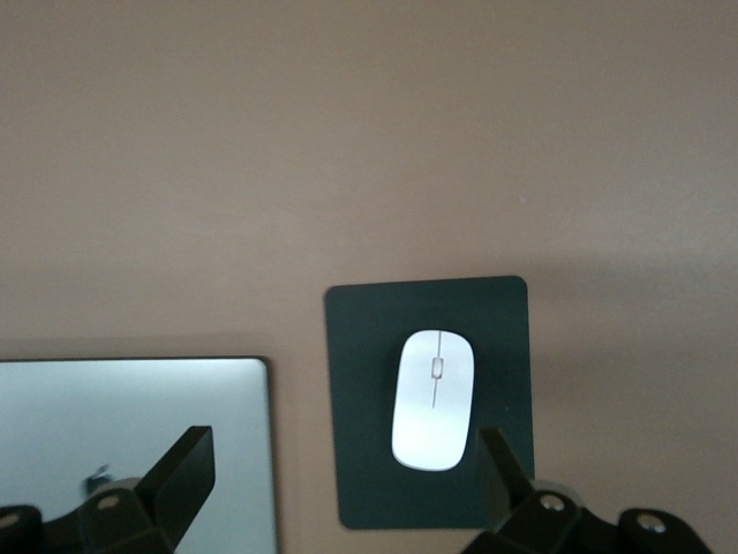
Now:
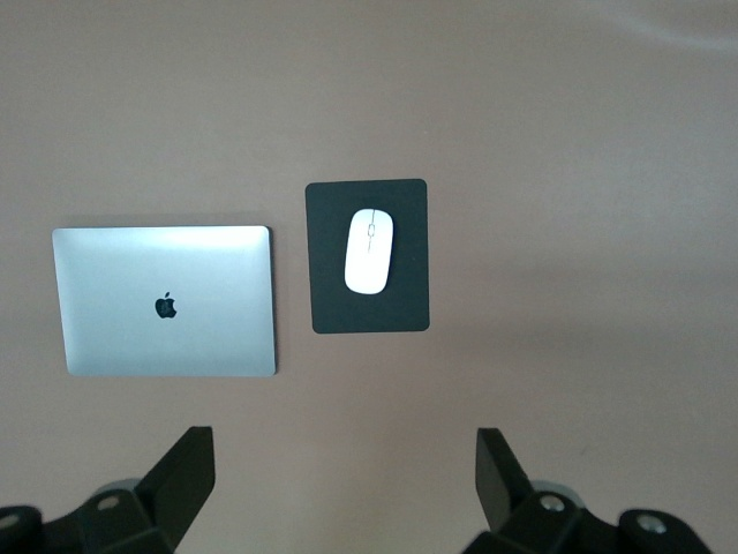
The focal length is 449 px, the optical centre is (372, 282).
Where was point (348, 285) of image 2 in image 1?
[400, 456]
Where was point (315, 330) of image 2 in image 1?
[343, 524]
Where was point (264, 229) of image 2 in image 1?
[257, 363]
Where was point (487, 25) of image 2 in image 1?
[624, 22]
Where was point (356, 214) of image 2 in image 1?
[411, 337]
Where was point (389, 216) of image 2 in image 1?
[465, 341]
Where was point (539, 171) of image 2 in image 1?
[720, 258]
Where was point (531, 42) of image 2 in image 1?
[701, 44]
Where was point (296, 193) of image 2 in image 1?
[310, 302]
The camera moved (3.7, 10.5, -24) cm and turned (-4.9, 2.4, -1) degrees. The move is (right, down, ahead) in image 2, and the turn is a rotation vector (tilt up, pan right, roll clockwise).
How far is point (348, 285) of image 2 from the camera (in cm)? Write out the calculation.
Match in image 1: (400, 456)
Lens distortion: small
Without the rotation = (400, 456) rotated by (4.9, -2.4, 1) degrees = (378, 413)
Parallax in y = 413 - 285 = 128 px
Pixels from centre = 413 - 282 = 131 px
Depth = (focal length · move down - pixels from centre · move ahead) / parallax = (449 · 10.5 - 131 · (-24)) / 128 = (4714.5 - (-3144)) / 128 = 7858.5 / 128 = 61.4 cm
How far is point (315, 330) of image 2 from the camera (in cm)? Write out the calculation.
Match in image 1: (343, 524)
Lens distortion: small
Without the rotation = (343, 524) rotated by (4.9, -2.4, 1) degrees = (322, 477)
Parallax in y = 477 - 330 = 147 px
Pixels from centre = 477 - 282 = 195 px
Depth = (focal length · move down - pixels from centre · move ahead) / parallax = (449 · 10.5 - 195 · (-24)) / 147 = (4714.5 - (-4680)) / 147 = 9394.5 / 147 = 63.9 cm
